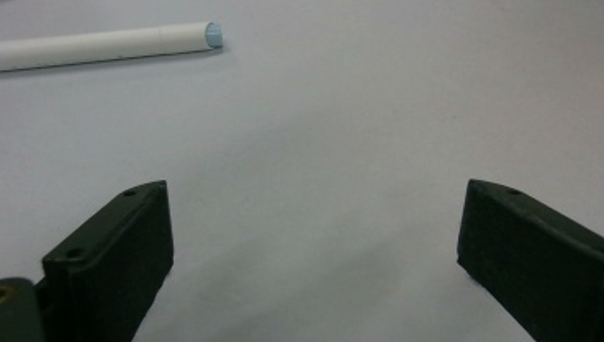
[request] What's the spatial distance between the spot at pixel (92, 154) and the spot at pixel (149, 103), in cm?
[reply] approximately 3.2 centimeters
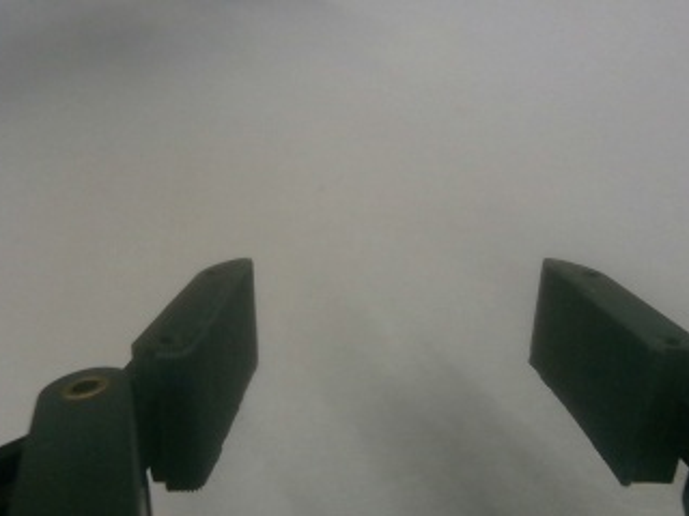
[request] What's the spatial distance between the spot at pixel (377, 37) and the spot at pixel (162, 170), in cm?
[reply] approximately 14.5 centimeters
